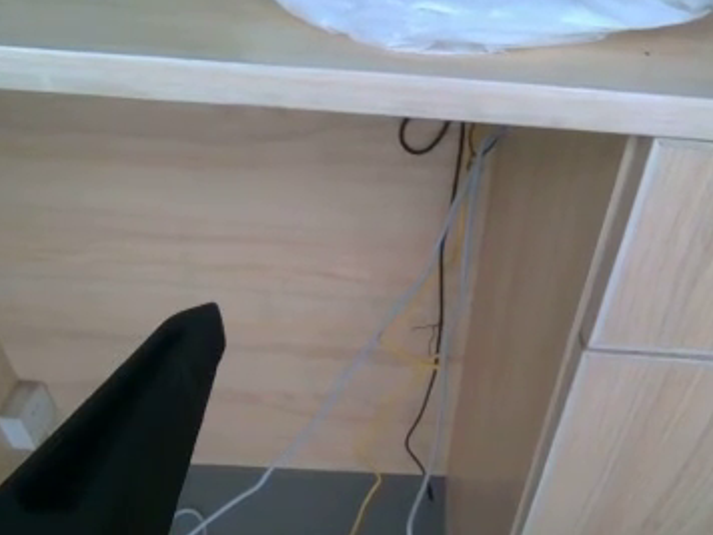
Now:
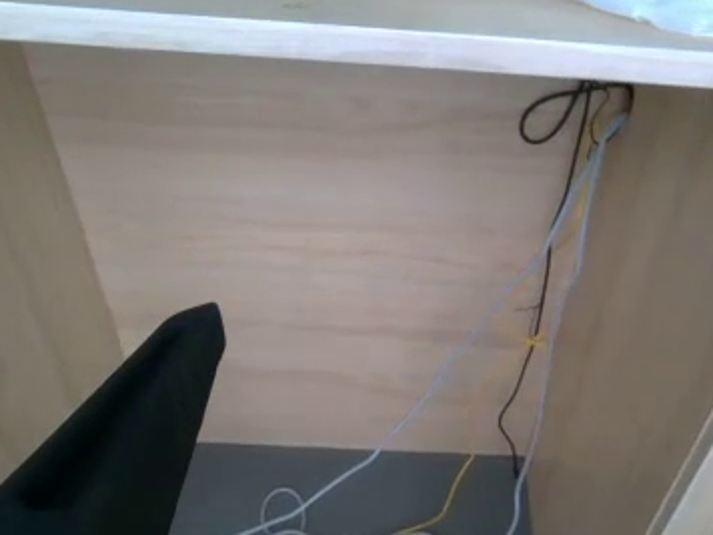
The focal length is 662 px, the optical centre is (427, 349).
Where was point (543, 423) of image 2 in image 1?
[452, 446]
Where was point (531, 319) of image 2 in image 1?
[431, 337]
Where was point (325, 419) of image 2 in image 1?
[232, 437]
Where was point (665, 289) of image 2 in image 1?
[514, 322]
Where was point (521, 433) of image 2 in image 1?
[430, 453]
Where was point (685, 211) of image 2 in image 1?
[527, 237]
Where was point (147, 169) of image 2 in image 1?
[5, 177]
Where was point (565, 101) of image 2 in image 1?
hidden
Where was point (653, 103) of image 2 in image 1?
hidden
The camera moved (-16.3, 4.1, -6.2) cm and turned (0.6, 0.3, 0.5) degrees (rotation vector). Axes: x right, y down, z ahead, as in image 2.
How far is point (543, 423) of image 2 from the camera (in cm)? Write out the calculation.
In image 1: (452, 446)
Lens distortion: small
Corrected for the turn = (452, 446) rotated by (-0.6, -0.3, -0.5) degrees = (449, 453)
Parallax in x = 449 - 543 = -94 px
Pixels from centre = 449 - 427 = 22 px
Depth = (focal length · move right - pixels from centre · move ahead) / parallax = (662 · (-16.3) - 22 · (-6.2)) / (-94) = (-10790.6 - (-136.4)) / (-94) = -10654.2 / (-94) = 113.3 cm
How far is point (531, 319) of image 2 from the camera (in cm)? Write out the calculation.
In image 1: (431, 337)
Lens distortion: small
Corrected for the turn = (431, 337) rotated by (-0.6, -0.3, -0.5) degrees = (427, 344)
Parallax in x = 427 - 531 = -104 px
Pixels from centre = 427 - 427 = 0 px
Depth = (focal length · move right - pixels from centre · move ahead) / parallax = (662 · (-16.3) - 0 · (-6.2)) / (-104) = (-10790.6 - 0) / (-104) = -10790.6 / (-104) = 103.8 cm
